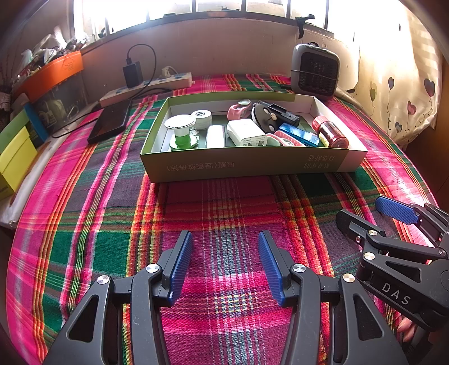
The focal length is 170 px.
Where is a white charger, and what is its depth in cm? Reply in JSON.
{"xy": [247, 135], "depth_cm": 17.4}
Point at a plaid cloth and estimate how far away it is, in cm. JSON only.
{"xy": [224, 213], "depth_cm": 14.2}
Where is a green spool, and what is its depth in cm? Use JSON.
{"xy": [181, 132], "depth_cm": 17.4}
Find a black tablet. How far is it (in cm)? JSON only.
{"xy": [109, 123], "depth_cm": 24.4}
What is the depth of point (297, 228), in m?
0.131
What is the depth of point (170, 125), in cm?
16.7
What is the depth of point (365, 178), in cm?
16.7
